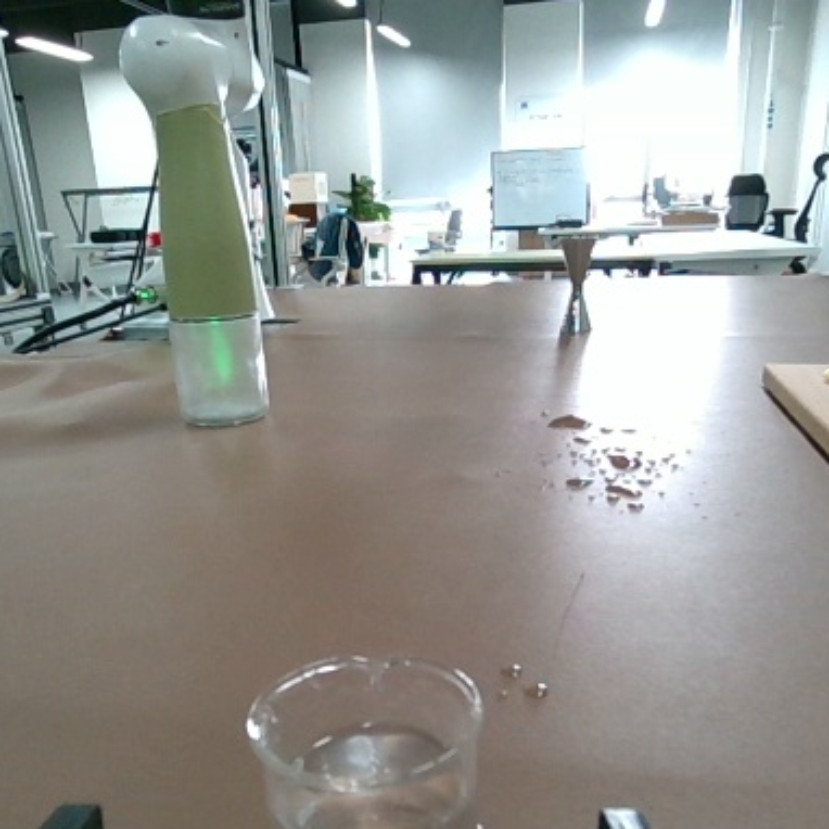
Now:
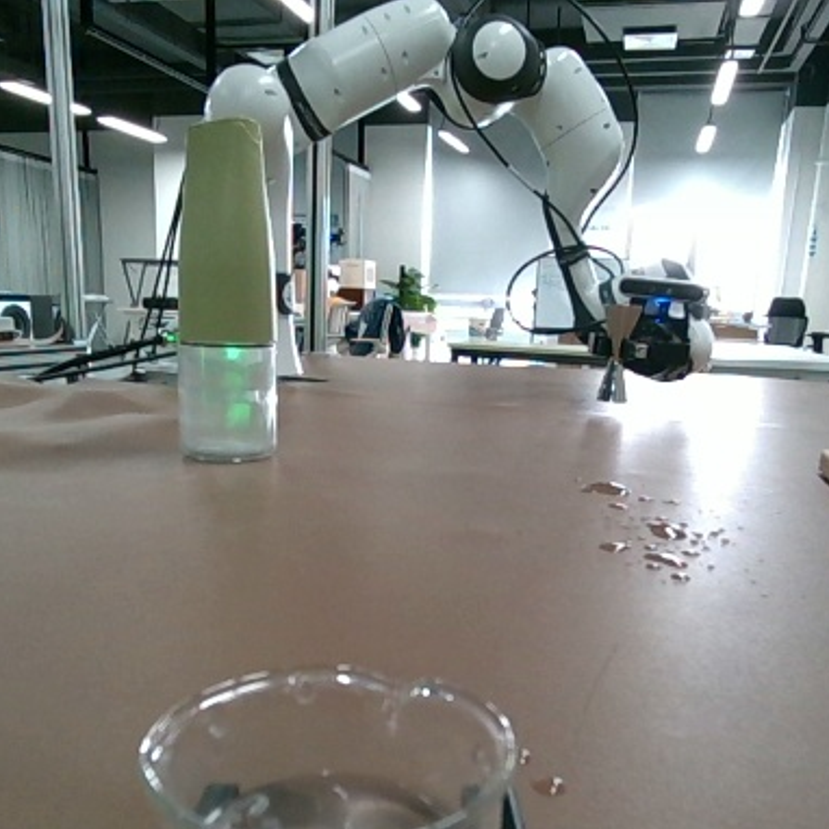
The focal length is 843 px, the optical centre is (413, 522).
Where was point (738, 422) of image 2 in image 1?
[693, 333]
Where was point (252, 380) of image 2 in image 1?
[240, 346]
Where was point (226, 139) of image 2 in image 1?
[195, 127]
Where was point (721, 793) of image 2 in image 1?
[663, 684]
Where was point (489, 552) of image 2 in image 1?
[473, 496]
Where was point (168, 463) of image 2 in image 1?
[173, 433]
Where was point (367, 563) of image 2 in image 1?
[372, 517]
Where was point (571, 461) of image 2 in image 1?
[539, 393]
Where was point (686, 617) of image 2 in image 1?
[640, 542]
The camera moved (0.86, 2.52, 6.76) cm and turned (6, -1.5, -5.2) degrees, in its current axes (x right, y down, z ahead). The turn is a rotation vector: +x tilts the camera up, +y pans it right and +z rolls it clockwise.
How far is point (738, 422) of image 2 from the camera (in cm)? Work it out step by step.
Match in image 1: (693, 333)
Lens distortion: small
Corrected for the turn = (693, 333) rotated by (-6, 1.5, 5.2) degrees = (725, 449)
Shift in y = 449 - 422 = 27 px
Pixels from centre = 449 - 522 = -73 px
Depth = (focal length · move down - pixels from centre · move ahead) / shift = (843 · 2.52 - (-73) · 6.76) / 27 = (2124.36 - (-493.48)) / 27 = 2617.84 / 27 = 97.0 cm
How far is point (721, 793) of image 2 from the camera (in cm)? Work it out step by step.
Match in image 1: (663, 684)
Lens distortion: small
Corrected for the turn = (663, 684) rotated by (-6, 1.5, 5.2) degrees = (674, 803)
Shift in x = 674 - 721 = -47 px
Pixels from centre = 674 - 413 = 261 px
Depth = (focal length · move right - pixels from centre · move ahead) / shift = (843 · 0.86 - 261 · 6.76) / (-47) = (724.98 - 1764.36) / (-47) = -1039.38 / (-47) = 22.1 cm
